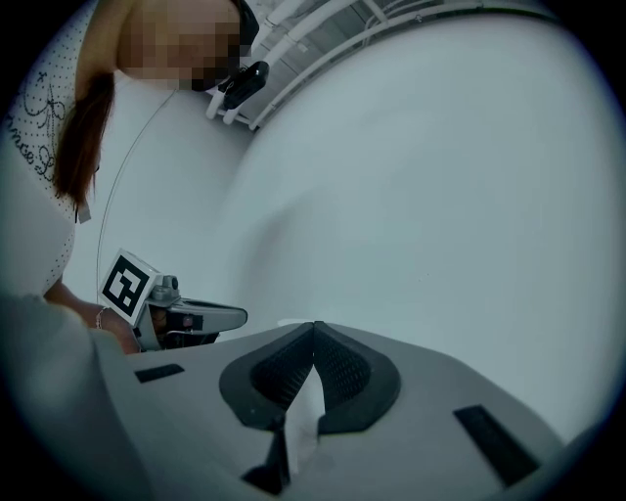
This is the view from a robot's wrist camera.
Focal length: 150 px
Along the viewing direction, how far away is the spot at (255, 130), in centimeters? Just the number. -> 125.1
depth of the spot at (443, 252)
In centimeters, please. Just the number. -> 11.1
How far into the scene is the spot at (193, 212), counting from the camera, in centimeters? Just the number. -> 84.9
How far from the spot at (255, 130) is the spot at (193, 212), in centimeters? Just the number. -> 109.8
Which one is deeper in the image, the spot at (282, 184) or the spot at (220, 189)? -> spot at (220, 189)
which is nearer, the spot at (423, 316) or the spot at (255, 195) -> spot at (423, 316)
